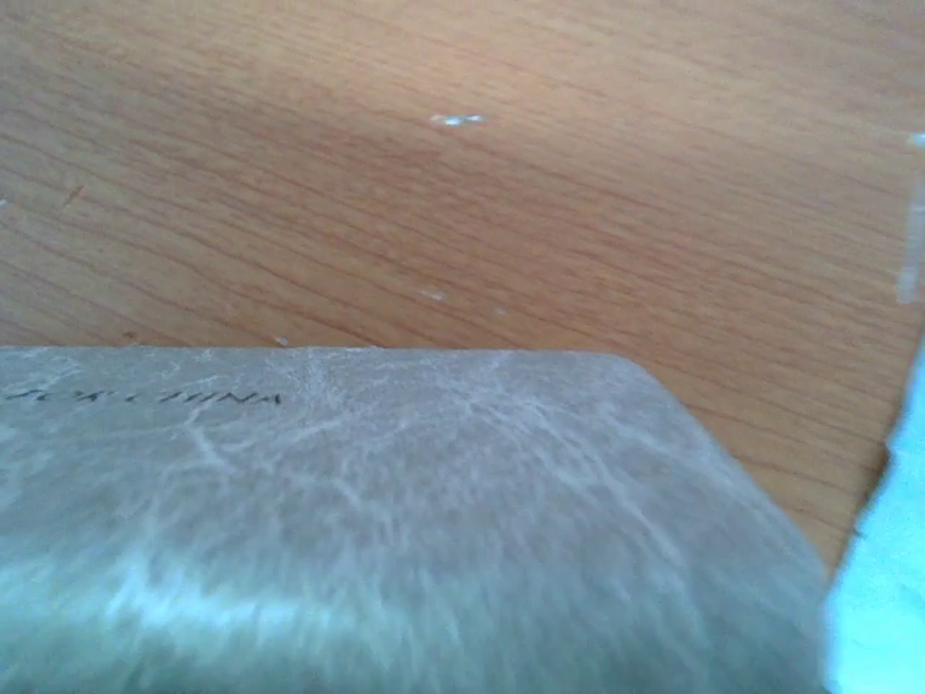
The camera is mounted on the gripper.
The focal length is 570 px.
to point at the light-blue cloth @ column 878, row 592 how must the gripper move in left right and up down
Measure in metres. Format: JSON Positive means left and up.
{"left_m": -0.079, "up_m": -0.019}

